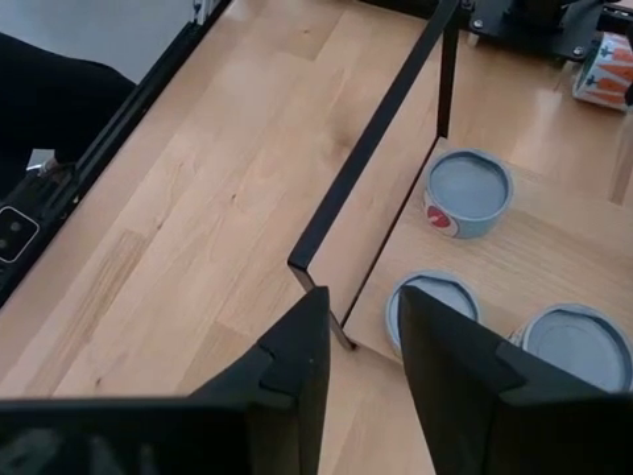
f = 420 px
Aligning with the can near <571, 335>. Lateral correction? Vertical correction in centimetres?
Right by 13.7 centimetres; down by 9.0 centimetres
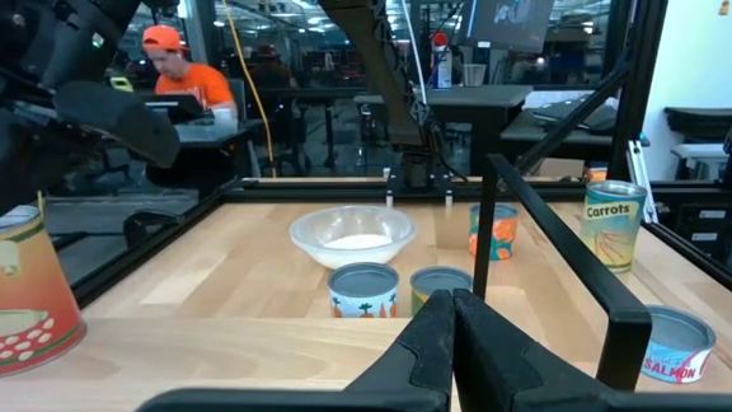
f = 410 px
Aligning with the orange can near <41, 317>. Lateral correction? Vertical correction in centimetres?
Left by 24.9 centimetres; down by 8.5 centimetres
